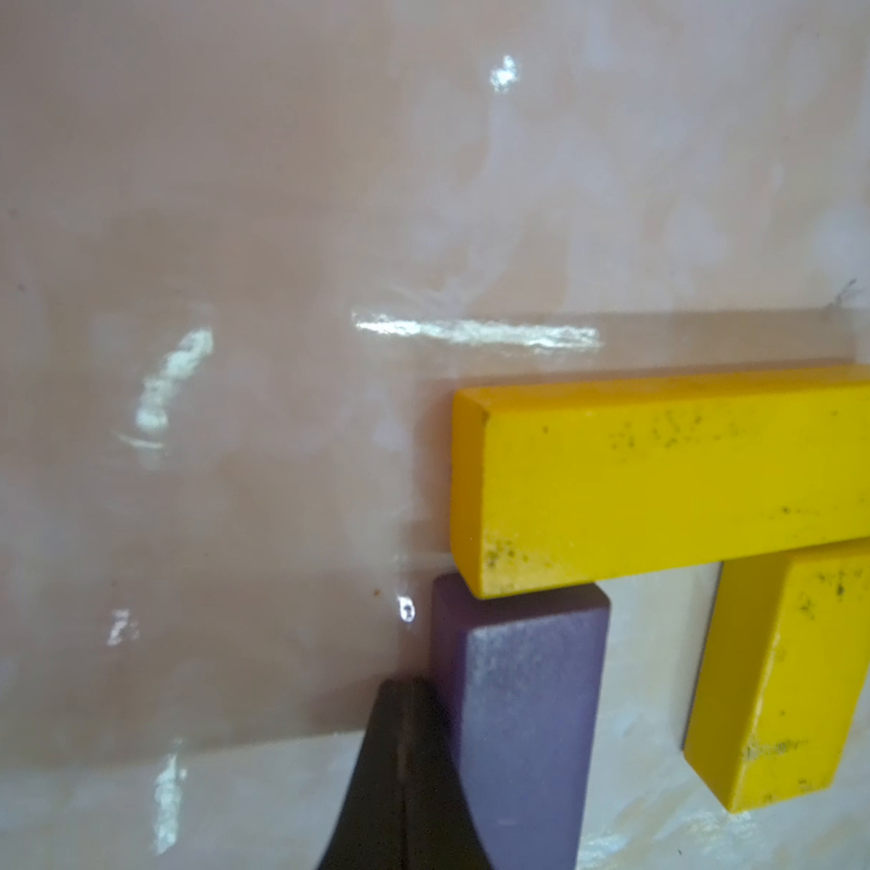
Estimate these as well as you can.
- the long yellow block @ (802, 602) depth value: 9.5 centimetres
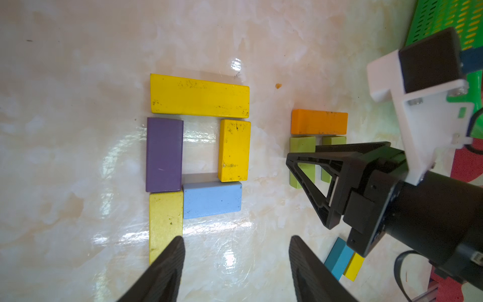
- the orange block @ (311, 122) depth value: 20.8 centimetres
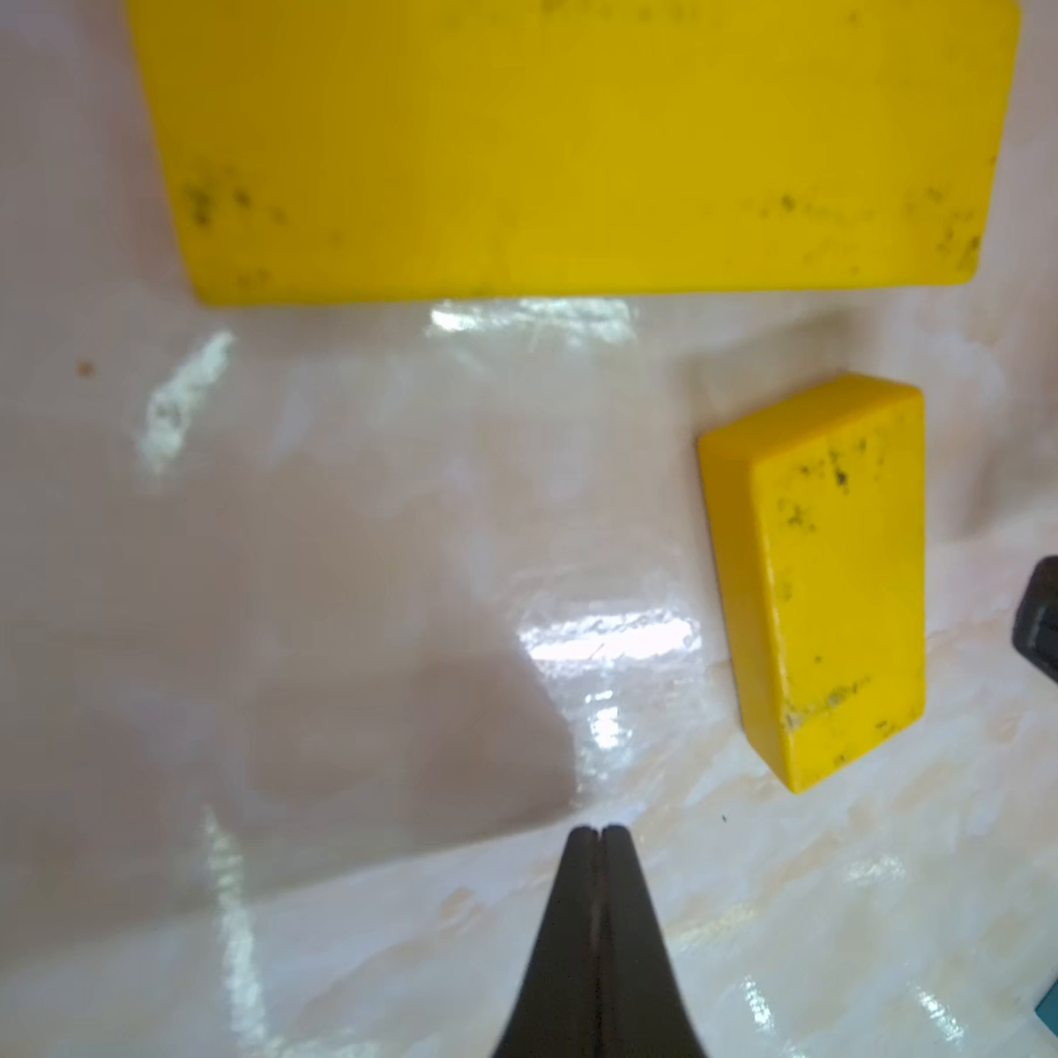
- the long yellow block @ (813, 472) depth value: 7.9 centimetres
